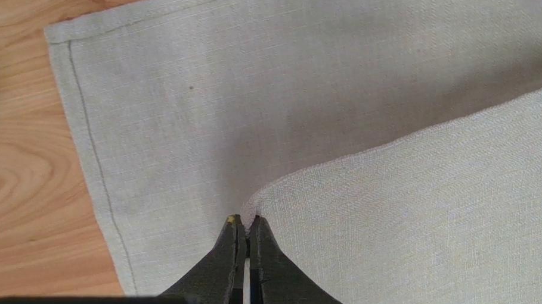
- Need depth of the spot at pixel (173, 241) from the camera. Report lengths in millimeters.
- 220 mm from the camera.
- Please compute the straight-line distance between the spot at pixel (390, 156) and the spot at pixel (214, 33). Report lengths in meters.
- That's roughly 0.113 m.
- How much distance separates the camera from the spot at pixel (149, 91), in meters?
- Somewhere near 0.205 m.
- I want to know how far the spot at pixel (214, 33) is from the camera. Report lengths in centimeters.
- 20.2 cm or so.
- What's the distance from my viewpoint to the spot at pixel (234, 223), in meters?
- Somewhere near 0.132 m.
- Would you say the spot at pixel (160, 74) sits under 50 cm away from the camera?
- yes
